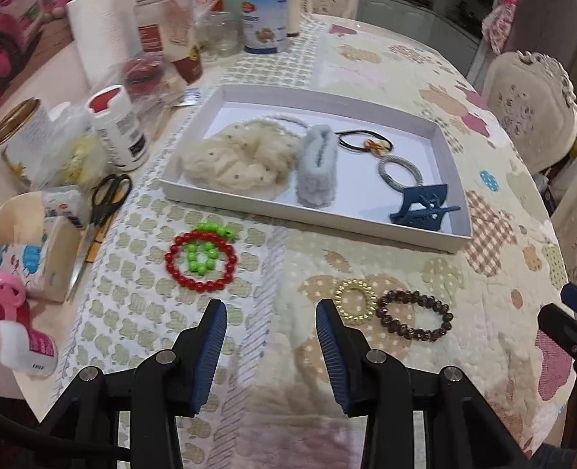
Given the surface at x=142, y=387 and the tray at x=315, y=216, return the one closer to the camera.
the surface at x=142, y=387
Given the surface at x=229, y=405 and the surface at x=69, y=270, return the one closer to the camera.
the surface at x=229, y=405
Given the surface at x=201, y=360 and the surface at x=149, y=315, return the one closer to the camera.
the surface at x=201, y=360
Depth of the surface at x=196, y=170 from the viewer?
about 26.4 centimeters
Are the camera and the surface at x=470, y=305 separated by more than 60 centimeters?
no
